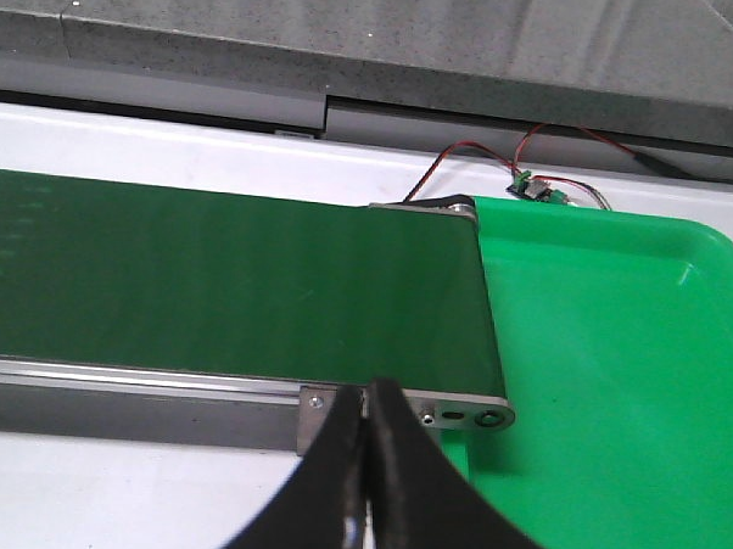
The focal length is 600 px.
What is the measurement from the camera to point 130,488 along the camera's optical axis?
32.6cm

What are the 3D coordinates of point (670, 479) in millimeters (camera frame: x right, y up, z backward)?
(182, -122, -365)

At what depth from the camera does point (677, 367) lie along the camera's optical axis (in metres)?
0.43

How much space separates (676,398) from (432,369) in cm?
19.6

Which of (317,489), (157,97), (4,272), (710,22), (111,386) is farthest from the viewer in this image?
(710,22)

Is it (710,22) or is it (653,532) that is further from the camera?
(710,22)

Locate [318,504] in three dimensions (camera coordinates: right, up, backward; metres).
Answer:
(-0.006, -0.028, -0.073)

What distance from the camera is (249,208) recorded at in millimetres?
394

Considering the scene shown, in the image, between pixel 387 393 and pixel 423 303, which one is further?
pixel 423 303

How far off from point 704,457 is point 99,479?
0.36 m

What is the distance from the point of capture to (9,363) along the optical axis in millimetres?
296

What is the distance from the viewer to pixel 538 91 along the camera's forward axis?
0.53 meters

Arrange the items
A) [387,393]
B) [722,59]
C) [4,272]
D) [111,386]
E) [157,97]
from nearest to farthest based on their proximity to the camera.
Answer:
[387,393] → [111,386] → [4,272] → [157,97] → [722,59]

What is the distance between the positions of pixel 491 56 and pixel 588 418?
1.092 ft

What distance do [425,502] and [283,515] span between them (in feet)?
0.06

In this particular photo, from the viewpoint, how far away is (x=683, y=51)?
0.61 m

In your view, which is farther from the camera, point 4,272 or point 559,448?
point 559,448

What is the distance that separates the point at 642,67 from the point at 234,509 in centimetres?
52.5

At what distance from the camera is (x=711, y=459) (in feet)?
1.24

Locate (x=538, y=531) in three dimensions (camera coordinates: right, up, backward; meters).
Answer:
(0.094, -0.140, -0.333)

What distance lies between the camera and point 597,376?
414 millimetres

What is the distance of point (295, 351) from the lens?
0.32m

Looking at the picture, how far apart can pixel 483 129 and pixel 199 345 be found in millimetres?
371
